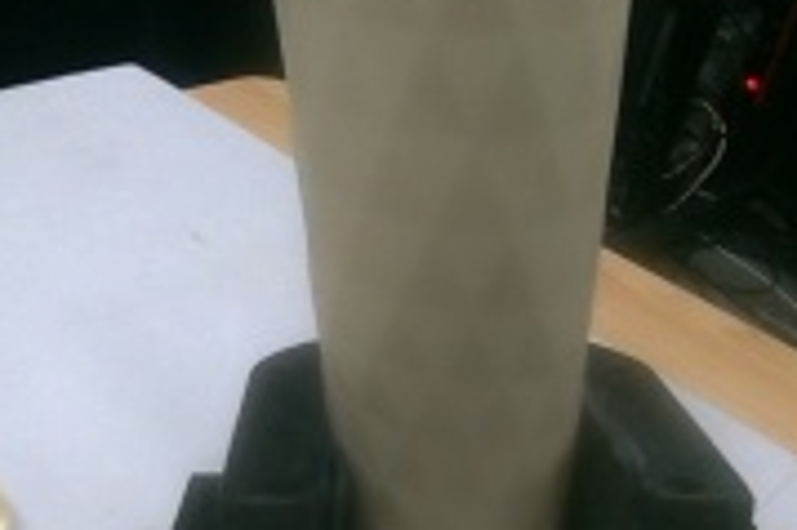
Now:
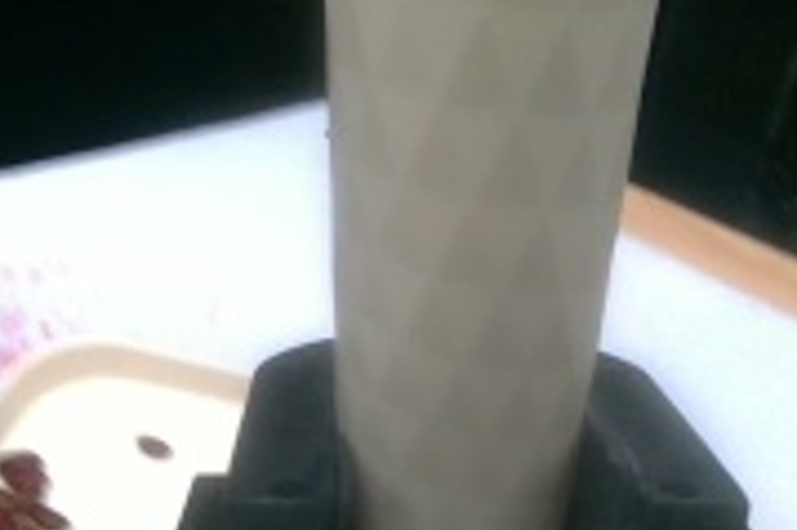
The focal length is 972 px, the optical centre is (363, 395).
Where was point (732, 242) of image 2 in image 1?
[617, 273]
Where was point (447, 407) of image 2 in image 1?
moved
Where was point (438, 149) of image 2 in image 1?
moved
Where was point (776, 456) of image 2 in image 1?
out of view
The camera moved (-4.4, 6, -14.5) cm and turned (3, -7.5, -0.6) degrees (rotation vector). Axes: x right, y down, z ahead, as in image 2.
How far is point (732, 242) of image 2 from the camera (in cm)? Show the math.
Match in image 1: (617, 273)
Lens distortion: small
Corrected for the turn = (617, 273) rotated by (-3, 7.5, 0.6) degrees = (758, 324)
Disparity in y = 324 - 242 = 82 px
Pixels from centre = 324 - 395 = -71 px
Depth = (focal length * move down - pixels from centre * move ahead) / disparity = (972 * 6 - (-71) * (-14.5)) / 82 = (5832 - 1029.5) / 82 = 4802.5 / 82 = 58.6 cm
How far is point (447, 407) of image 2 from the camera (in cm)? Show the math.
Match in image 1: it moved, so can't triangulate
Estimated depth: about 7.9 cm
